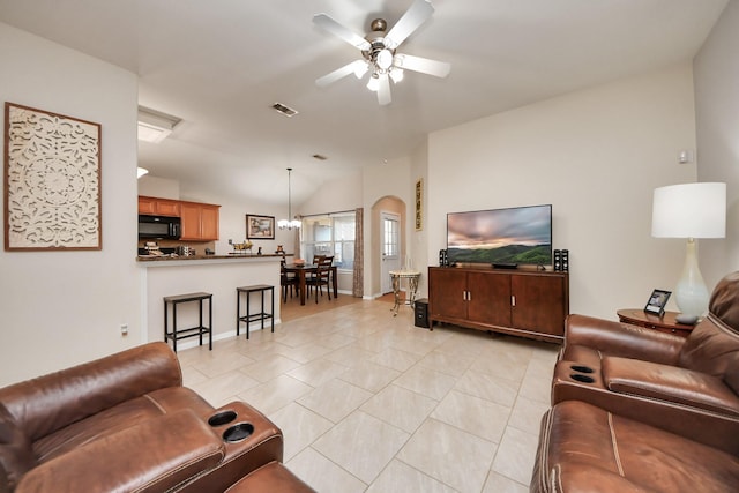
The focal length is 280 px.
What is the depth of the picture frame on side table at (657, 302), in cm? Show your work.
Endpoints: (662, 289), (652, 315)
True size ~ 21.6 cm
Size in pixels = sqrt((662 - 652)**2 + (315 - 289)**2) = 28 px
Distance from the camera = focal length * true size / size in pixels = 280 * 21.6 / 28 = 216.0 cm
